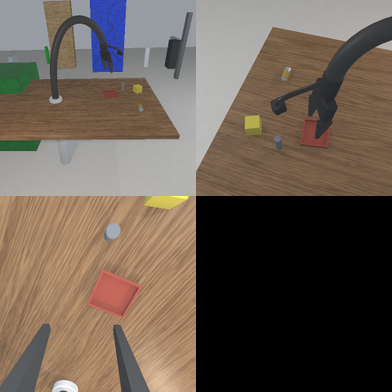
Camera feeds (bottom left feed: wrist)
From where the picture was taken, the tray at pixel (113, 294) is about 28.5 cm away.
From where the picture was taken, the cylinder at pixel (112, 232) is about 18.6 cm away.
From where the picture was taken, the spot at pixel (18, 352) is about 35.6 cm away.
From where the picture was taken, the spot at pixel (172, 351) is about 35.1 cm away.
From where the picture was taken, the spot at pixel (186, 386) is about 40.4 cm away.
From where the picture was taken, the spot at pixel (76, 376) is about 39.2 cm away.
